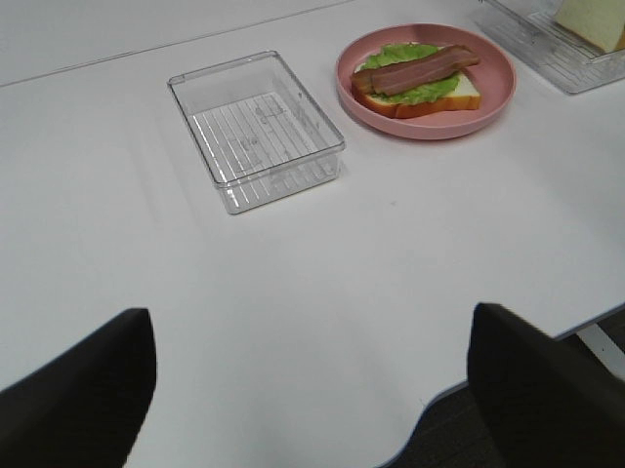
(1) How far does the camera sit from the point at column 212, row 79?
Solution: Around 0.561 m
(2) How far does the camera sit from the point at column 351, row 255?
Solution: Around 0.438 m
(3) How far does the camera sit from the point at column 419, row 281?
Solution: Around 0.418 m
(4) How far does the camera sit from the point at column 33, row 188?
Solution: Around 0.505 m
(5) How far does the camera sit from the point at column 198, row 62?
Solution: Around 0.652 m
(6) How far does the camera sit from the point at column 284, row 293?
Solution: Around 0.413 m
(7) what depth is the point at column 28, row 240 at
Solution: Around 0.460 m
